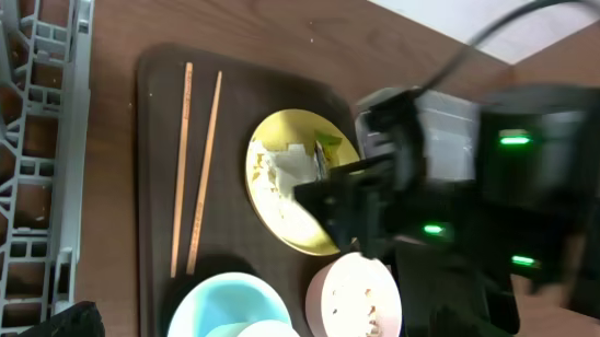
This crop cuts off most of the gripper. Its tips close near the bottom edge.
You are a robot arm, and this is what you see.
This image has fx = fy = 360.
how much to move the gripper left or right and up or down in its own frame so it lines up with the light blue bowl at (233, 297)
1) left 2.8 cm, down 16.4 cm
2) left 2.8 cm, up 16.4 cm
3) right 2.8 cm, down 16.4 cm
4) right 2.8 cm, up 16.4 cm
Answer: 1) left 2.8 cm, down 16.4 cm
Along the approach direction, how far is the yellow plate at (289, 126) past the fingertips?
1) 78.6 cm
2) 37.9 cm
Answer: 2) 37.9 cm
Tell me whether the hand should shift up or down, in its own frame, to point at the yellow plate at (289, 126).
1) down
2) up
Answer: 1) down
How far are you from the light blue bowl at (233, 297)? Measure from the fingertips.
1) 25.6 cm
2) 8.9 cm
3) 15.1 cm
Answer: 1) 25.6 cm
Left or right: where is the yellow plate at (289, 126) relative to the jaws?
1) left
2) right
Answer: 2) right
